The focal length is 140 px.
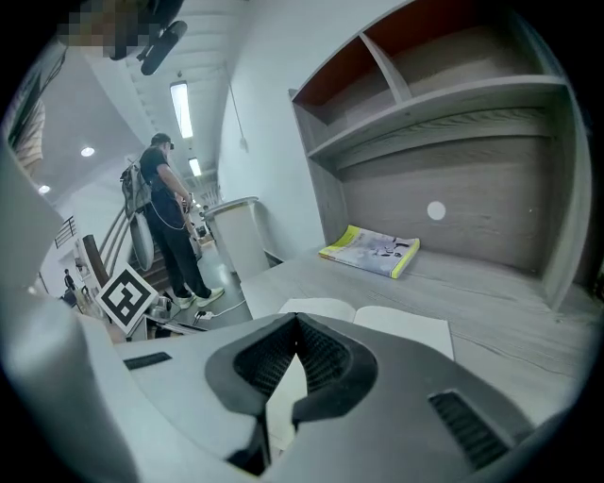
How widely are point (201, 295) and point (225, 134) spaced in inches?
82.60

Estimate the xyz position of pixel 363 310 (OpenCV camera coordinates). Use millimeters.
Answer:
(111, 115, 219)

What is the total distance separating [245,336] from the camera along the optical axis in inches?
2.74

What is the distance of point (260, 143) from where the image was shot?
91.4 cm

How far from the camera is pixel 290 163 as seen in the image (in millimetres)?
730

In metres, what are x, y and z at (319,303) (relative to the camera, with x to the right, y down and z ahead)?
(0.040, 0.117, 0.266)

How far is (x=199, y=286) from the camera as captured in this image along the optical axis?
1054 mm

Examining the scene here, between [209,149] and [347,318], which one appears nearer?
[347,318]

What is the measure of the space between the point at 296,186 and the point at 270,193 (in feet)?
1.257

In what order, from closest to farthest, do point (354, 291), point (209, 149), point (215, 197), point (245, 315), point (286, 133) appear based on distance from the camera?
point (354, 291)
point (286, 133)
point (245, 315)
point (209, 149)
point (215, 197)

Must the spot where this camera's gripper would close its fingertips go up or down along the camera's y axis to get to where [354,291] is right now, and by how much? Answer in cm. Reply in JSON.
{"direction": "down", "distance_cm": 4.6}

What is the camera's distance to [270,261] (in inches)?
64.32

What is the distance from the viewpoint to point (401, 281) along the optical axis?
0.254 metres

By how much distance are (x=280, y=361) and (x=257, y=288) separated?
1.052 ft

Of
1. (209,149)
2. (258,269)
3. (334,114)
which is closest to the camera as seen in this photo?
(334,114)

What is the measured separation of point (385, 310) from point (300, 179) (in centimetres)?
68.8

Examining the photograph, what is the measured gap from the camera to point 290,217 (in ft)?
3.099

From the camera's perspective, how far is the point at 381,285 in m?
0.264

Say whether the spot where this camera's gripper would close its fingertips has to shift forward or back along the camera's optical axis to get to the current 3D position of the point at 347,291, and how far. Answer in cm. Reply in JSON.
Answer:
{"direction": "forward", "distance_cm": 17.1}

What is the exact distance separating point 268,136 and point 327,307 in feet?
3.363

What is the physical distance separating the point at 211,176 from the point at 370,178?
436.7 cm

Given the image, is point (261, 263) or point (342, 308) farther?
point (261, 263)

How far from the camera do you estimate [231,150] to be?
61.12 inches

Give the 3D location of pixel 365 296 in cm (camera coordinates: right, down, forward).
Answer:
(12.7, 10.2, 25.0)

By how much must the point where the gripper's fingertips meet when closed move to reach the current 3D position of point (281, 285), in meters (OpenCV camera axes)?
(-0.039, 0.056, 0.259)

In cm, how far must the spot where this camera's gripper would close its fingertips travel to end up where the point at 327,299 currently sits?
18.5

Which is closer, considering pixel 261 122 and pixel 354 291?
pixel 354 291
